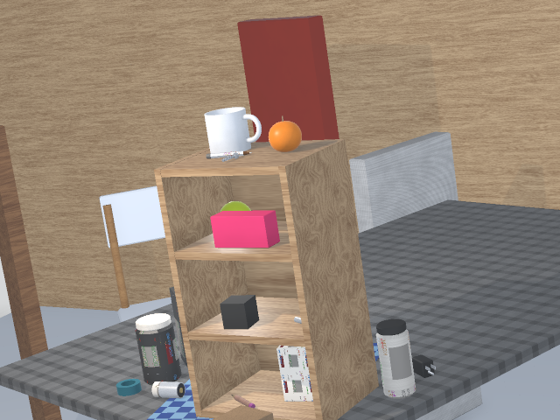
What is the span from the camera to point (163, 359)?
275.4 cm

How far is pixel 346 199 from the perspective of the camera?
2469 mm

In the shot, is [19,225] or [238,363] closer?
[238,363]

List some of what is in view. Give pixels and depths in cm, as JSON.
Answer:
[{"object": "block", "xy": [245, 229], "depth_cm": 241.5}, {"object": "mug", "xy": [230, 129], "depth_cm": 248.3}]

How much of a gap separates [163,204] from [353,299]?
16.01 inches

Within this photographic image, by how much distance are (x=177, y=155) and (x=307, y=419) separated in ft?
10.70

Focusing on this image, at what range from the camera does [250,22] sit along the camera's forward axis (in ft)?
13.79

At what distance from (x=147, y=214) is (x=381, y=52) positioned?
1165 millimetres

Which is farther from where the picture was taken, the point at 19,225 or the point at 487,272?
the point at 19,225

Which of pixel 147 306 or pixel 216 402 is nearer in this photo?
pixel 216 402

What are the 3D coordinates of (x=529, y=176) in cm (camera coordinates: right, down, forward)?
(90.5, -12.2, 469.9)

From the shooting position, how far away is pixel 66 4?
570.4 centimetres

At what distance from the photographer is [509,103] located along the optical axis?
15.312 ft

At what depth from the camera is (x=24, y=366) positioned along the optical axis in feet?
9.97

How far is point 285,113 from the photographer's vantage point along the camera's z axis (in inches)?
164.89

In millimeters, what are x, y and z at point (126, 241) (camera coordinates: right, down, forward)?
(-516, 104, 4355)

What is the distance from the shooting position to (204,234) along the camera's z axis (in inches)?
100.74

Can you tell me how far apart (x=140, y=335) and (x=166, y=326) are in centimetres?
5.8
